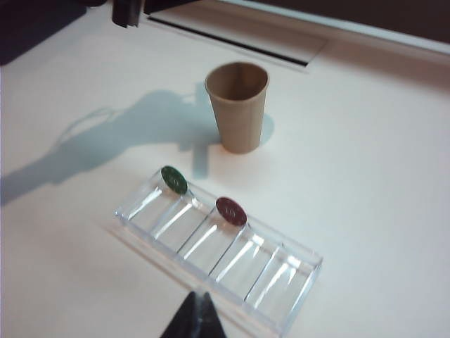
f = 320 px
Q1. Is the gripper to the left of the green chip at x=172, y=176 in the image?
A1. No.

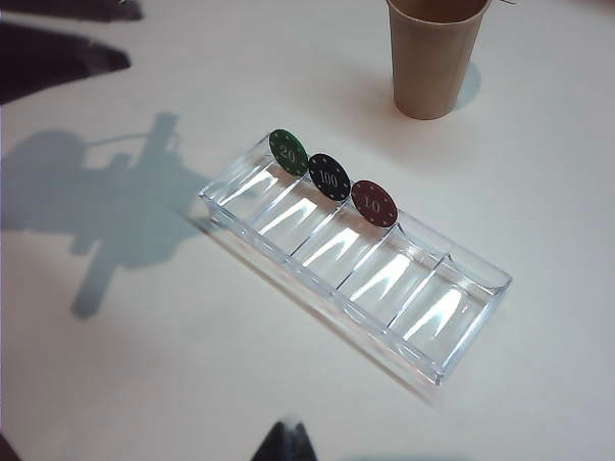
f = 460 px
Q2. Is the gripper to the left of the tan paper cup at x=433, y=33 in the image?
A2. Yes.

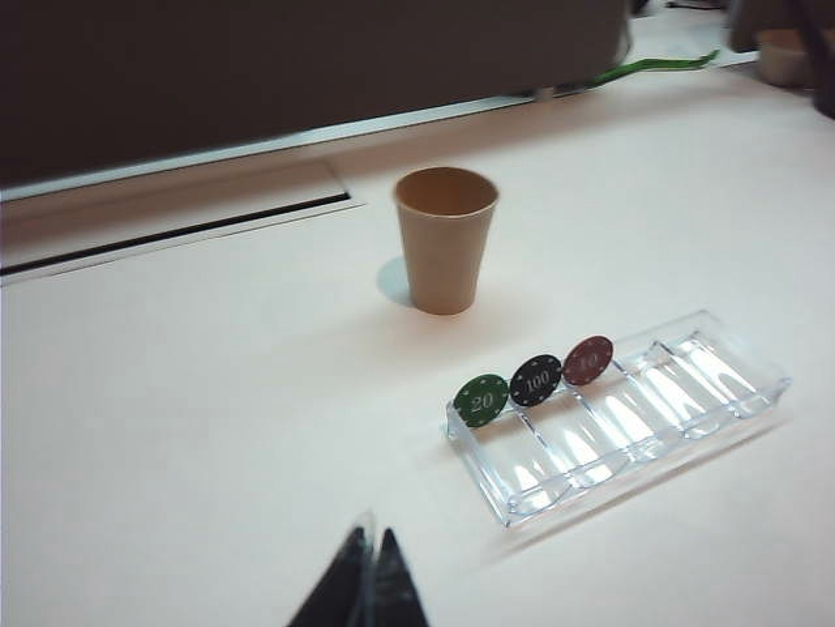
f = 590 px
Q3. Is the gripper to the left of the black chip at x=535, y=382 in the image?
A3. Yes.

